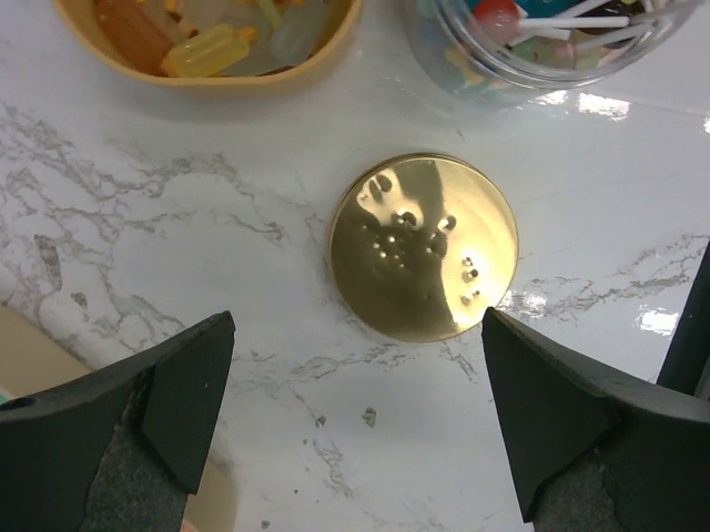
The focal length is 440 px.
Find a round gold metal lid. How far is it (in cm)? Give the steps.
Position in the image: (423, 243)
Endpoints: (356, 313), (488, 181)
Apparent span = sqrt((488 - 356)**2 + (313 - 181)**2) = 187 px
Actual span ~ 8.1 cm
Depth = focal length * actual span / apparent span = 440 * 8.1 / 187 = 19.1 cm
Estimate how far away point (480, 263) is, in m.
0.189
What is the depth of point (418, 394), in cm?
21.7
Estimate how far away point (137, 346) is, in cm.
20.9
